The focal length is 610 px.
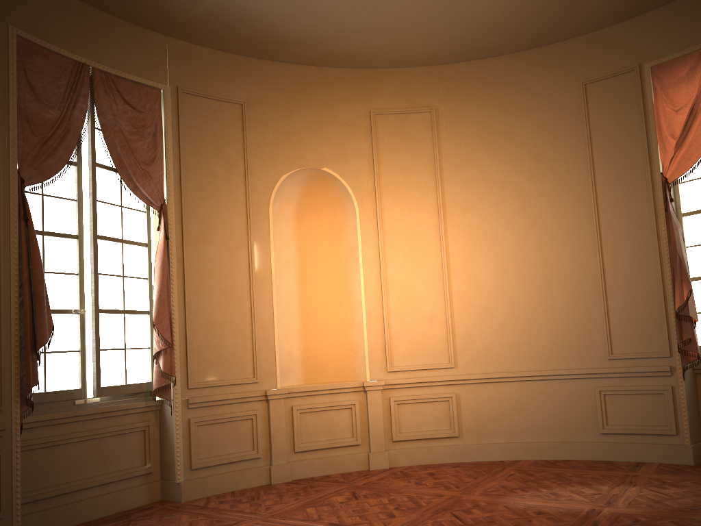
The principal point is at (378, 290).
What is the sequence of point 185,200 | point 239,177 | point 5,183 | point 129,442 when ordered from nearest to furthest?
point 5,183 < point 129,442 < point 185,200 < point 239,177

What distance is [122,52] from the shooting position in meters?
5.34

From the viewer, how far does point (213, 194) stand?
19.1ft

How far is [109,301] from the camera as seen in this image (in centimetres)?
513

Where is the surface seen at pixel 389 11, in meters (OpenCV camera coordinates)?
(0.10, -2.55, 5.53)

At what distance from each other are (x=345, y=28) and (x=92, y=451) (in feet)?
14.4

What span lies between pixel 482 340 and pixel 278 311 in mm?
2149

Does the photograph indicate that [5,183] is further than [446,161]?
No

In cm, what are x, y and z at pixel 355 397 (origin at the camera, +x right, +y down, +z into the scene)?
(-24, 109, 624)

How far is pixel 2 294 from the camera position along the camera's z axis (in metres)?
4.20

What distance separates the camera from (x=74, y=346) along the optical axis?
194 inches

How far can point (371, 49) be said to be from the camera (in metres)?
6.22

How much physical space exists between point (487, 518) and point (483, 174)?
3.63 metres

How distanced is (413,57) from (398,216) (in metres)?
1.69

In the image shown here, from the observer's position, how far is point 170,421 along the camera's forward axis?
5434 mm

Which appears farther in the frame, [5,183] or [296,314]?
[296,314]

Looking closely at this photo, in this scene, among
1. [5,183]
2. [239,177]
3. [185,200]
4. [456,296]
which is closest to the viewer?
[5,183]

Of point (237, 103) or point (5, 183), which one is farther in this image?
point (237, 103)

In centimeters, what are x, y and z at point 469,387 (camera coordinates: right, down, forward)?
(95, 101, 632)

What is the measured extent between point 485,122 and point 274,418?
3.78 meters

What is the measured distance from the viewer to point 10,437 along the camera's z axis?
419cm

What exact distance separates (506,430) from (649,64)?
12.6ft

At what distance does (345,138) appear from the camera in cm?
650
